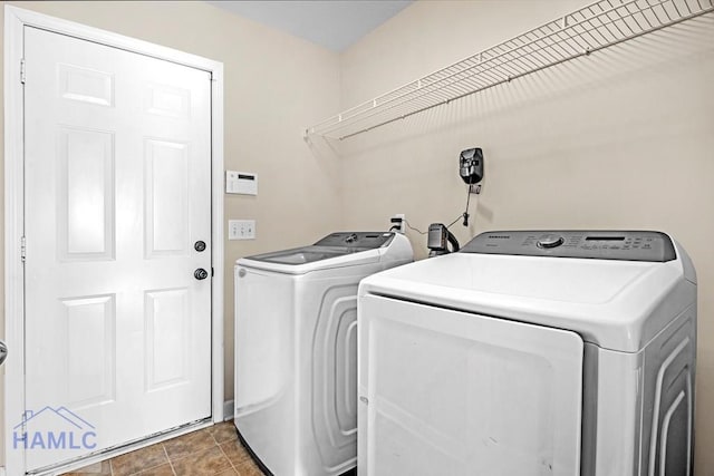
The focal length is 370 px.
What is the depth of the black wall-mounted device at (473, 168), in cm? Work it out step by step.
Edges: (471, 147), (471, 185)
Actual size ≈ 18.0 cm
Apparent size = 185 − 147 = 38 px
Depth = focal length × actual size / apparent size = 370 × 18.0 / 38 = 175.3 cm
